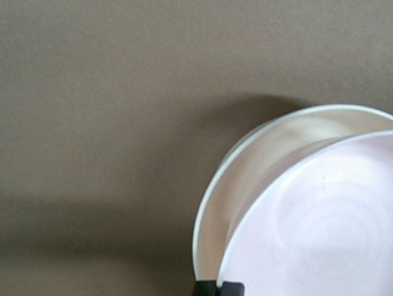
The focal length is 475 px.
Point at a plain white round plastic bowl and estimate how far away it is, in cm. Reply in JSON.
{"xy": [256, 163], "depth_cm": 21.8}
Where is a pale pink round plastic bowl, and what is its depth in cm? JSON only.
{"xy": [379, 260], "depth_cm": 21.0}
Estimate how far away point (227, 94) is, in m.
0.214
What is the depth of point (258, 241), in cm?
20.1
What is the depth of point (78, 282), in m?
0.220
